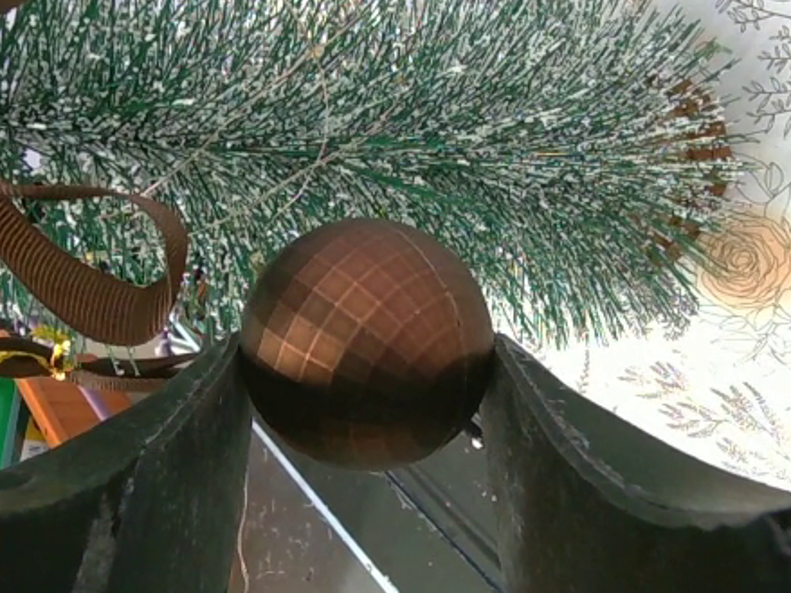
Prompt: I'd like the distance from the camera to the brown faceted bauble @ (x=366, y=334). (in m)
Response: 0.122

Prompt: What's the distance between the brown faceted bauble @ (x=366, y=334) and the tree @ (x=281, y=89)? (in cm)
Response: 7.9

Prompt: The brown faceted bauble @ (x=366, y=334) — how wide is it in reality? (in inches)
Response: 1.8

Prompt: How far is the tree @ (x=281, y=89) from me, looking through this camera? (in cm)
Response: 17.5

